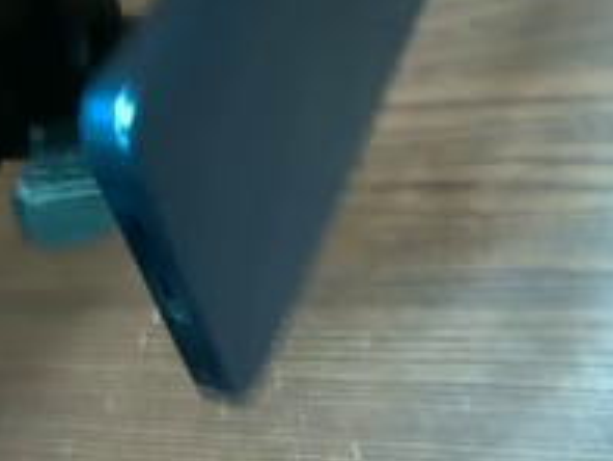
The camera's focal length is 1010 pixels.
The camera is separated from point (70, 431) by 410 mm.
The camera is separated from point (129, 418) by 400 mm.
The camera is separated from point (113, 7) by 262 mm.
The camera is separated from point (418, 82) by 374 mm.
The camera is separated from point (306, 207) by 196 mm.
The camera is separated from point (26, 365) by 426 mm.
